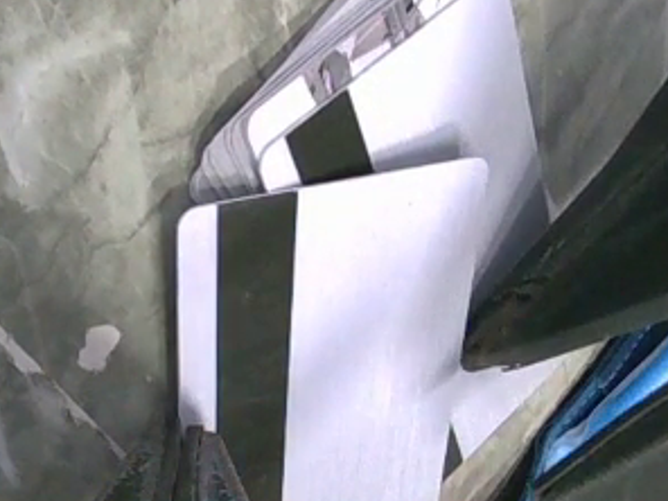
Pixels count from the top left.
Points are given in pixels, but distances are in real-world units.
Question: How far is pixel column 499, row 447 located from pixel column 134, row 129?
Answer: 12.3 cm

Question: Estimate the true distance between pixel column 3, row 152 and pixel column 461, row 486.
Answer: 13.2 cm

Question: quick q: pixel column 499, row 447 farther from cam than pixel column 55, row 330?
Answer: yes

Question: How far would I have to move to get from pixel column 344, row 150 to pixel column 310, row 249 in a straight line?
Answer: 1.5 cm

Question: Which is closer to the camera if you compare pixel column 310, row 249 and pixel column 461, row 486?
Answer: pixel column 310, row 249

Question: What's the camera's distance to pixel column 344, row 150?
Answer: 14.6 cm

